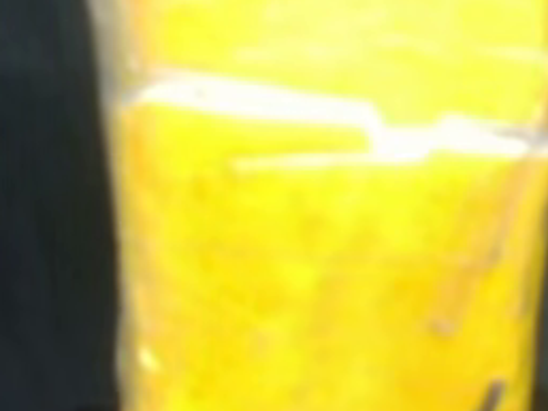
[INFO] distance camera to the spot at pixel (x=1, y=177): 336 millimeters.
[INFO] Distance (the spot at pixel (x=5, y=165), the spot at pixel (x=1, y=177)): 4 millimeters.
[INFO] the spot at pixel (x=26, y=311) depth value: 344 millimeters.
[INFO] distance from the spot at pixel (x=13, y=356) to the spot at pixel (x=26, y=311): 13 millimeters.
[INFO] depth at the spot at pixel (x=13, y=50): 329 millimeters.
[INFO] the spot at pixel (x=13, y=356) observed depth: 347 millimeters.
[INFO] distance from camera to the spot at pixel (x=5, y=165): 335 millimeters.
